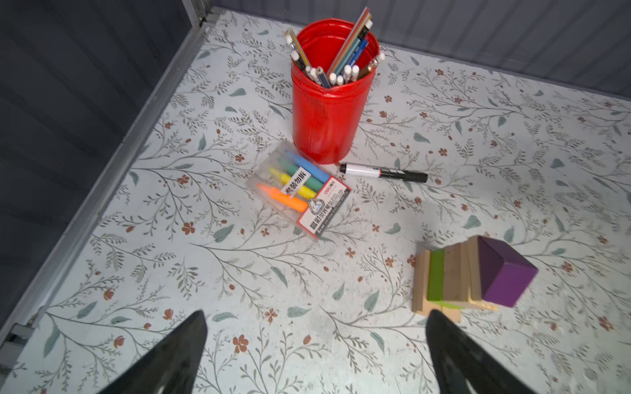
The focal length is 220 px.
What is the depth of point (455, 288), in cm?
23.9
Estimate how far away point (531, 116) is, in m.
0.452
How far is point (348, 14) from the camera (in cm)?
49.4
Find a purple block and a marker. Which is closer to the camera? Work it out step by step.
Purple block: pixel (507, 273), depth ≈ 19.2 cm
Marker: pixel (349, 168), depth ≈ 36.1 cm
Comparison: 19.2 < 36.1
Closer: purple block
